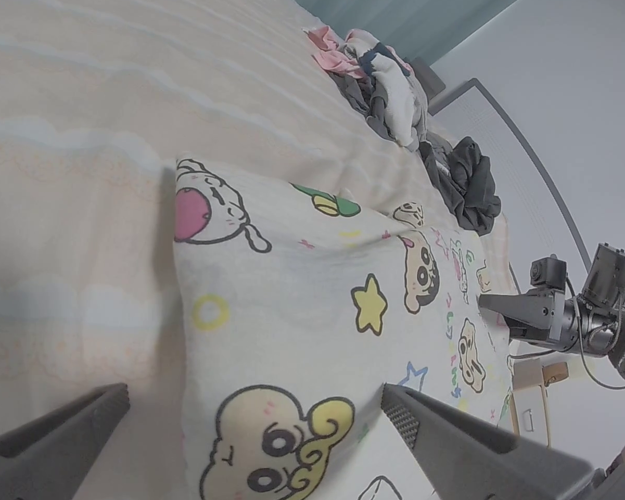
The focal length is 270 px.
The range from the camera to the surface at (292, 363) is 8 cm.
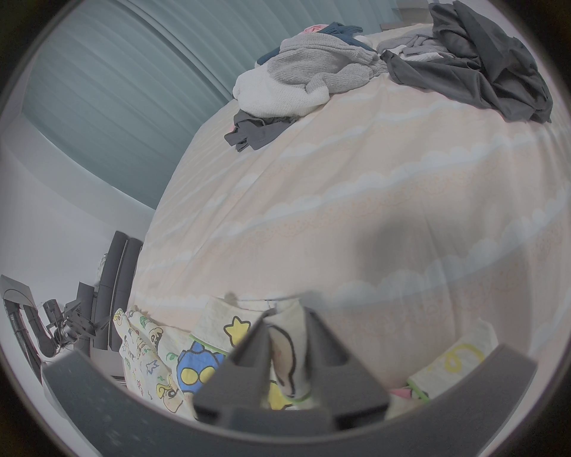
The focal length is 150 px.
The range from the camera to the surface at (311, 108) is 19 cm.
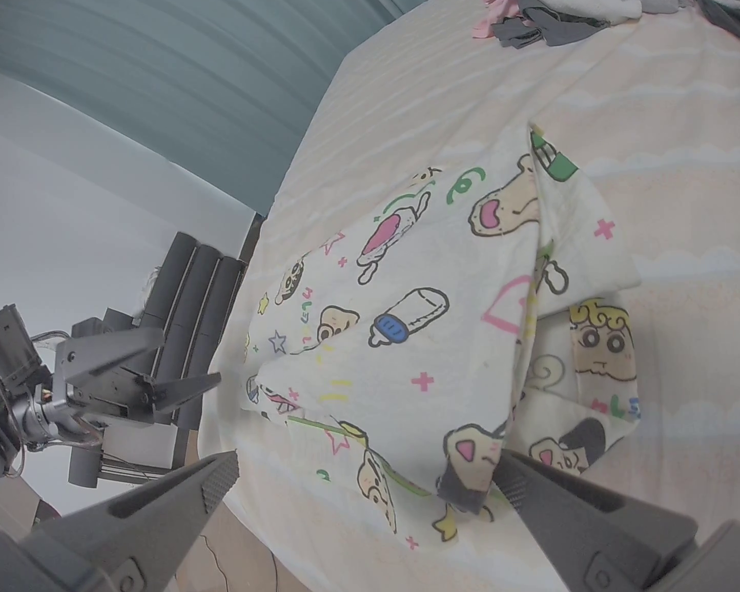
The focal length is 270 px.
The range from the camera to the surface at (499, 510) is 10 cm.
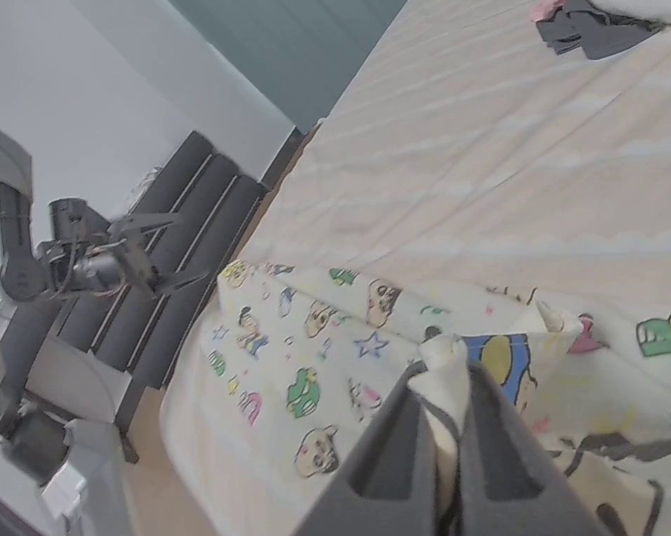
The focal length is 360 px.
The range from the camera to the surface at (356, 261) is 39 cm.
